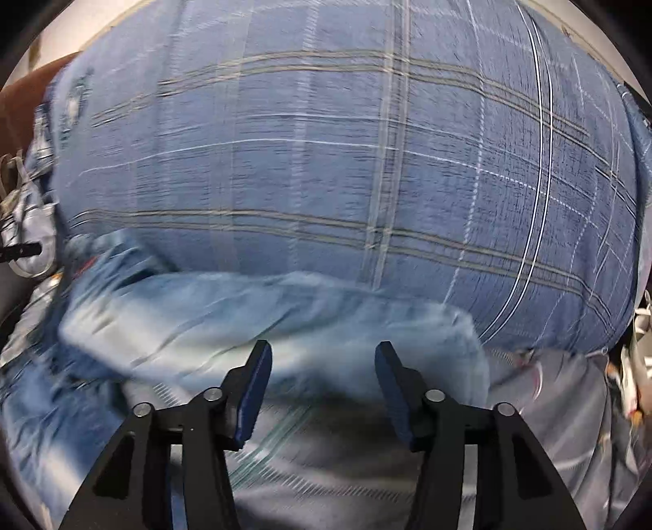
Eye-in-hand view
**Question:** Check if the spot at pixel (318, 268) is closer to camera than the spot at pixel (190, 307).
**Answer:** Nope.

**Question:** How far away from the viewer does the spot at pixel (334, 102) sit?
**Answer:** About 188 mm.

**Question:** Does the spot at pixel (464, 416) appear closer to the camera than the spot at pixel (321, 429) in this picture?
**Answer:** Yep.

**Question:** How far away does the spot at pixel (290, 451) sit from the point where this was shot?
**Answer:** About 168 mm.

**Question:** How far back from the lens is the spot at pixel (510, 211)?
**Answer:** About 193 mm.

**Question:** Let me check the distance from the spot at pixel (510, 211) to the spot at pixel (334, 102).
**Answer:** About 201 mm.

